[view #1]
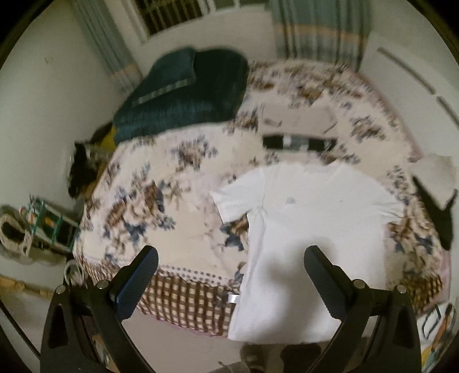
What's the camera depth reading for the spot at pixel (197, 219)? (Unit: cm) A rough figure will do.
The distance from the camera to the spot at pixel (197, 219) comes out to 63 centimetres.
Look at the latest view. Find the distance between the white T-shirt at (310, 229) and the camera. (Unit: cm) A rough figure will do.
As far as I can tell, the white T-shirt at (310, 229) is 51 centimetres from the camera.
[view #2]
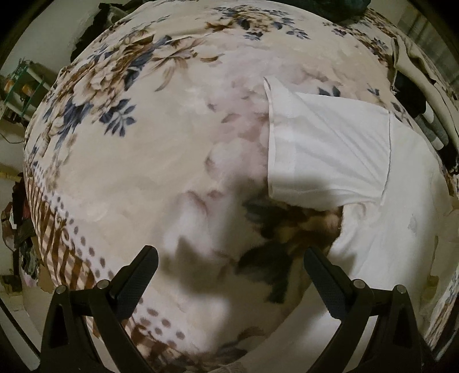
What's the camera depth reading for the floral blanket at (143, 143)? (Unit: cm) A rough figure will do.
Seen from the camera, the floral blanket at (143, 143) lies at a depth of 16 centimetres.
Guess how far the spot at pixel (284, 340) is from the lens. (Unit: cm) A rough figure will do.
The spot at pixel (284, 340) appears at a camera distance of 13 centimetres.
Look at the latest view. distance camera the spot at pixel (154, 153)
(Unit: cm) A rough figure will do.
Along the camera's viewing axis, the spot at pixel (154, 153) is 16 centimetres out.
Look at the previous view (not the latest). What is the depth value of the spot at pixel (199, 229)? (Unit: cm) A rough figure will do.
The camera sees the spot at pixel (199, 229) at a depth of 60 centimetres.
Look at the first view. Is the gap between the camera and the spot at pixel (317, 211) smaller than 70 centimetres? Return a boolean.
True
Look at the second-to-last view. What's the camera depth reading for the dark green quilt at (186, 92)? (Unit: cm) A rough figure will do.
The estimated depth of the dark green quilt at (186, 92) from the camera is 83 centimetres.
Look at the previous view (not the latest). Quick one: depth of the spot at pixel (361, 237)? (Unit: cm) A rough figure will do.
From the lens, the spot at pixel (361, 237) is about 46 centimetres away.
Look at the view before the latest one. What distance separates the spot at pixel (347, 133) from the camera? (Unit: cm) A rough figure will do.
The spot at pixel (347, 133) has a depth from the camera of 67 centimetres.
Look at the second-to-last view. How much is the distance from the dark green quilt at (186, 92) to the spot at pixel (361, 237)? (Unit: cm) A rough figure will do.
The actual distance between the dark green quilt at (186, 92) and the spot at pixel (361, 237) is close to 106 centimetres.
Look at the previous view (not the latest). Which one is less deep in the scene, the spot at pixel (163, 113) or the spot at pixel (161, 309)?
For the spot at pixel (163, 113) versus the spot at pixel (161, 309), closer to the camera is the spot at pixel (161, 309).
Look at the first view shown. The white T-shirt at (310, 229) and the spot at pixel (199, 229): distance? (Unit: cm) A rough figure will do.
Measured point to point, the white T-shirt at (310, 229) and the spot at pixel (199, 229) are 38 centimetres apart.
